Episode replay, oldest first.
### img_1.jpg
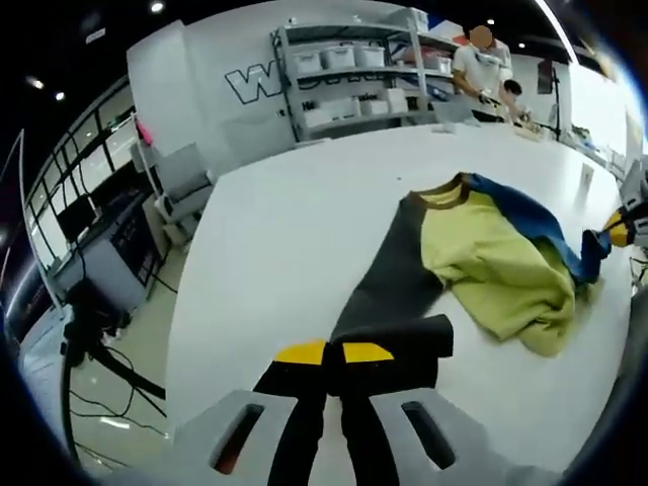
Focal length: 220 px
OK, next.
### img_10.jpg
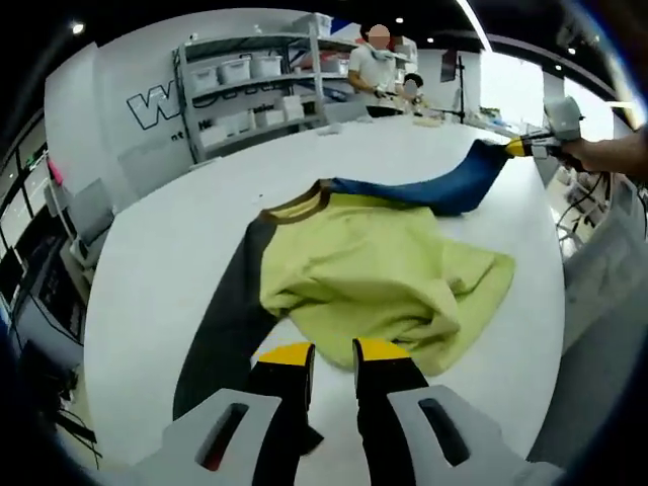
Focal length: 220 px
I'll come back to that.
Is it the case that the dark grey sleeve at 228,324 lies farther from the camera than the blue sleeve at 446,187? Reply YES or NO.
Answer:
NO
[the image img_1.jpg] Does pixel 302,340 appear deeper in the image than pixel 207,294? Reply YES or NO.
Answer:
NO
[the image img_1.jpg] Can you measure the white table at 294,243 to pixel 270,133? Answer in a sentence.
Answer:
The real-world distance between the white table at 294,243 and pixel 270,133 is approximately 1247 mm.
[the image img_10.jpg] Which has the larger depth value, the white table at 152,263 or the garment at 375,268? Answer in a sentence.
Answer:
Of the two, the white table at 152,263 and the garment at 375,268, the farther is the white table.
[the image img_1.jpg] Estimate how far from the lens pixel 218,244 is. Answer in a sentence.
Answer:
Seen from the camera, pixel 218,244 lies at a depth of 376 mm.
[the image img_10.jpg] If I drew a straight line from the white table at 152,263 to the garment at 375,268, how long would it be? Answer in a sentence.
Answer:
A string stretched from the white table at 152,263 to the garment at 375,268 would measure 385 mm.
